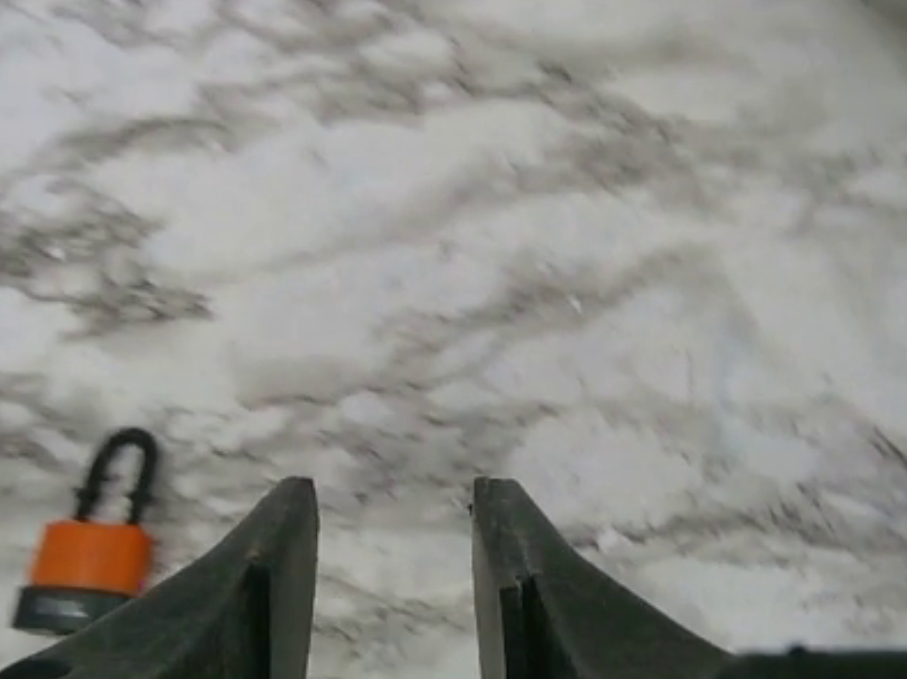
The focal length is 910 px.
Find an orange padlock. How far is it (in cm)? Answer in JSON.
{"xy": [93, 567], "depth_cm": 33.3}
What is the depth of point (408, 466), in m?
0.34
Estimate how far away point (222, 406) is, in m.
0.37
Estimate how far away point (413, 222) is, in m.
0.38
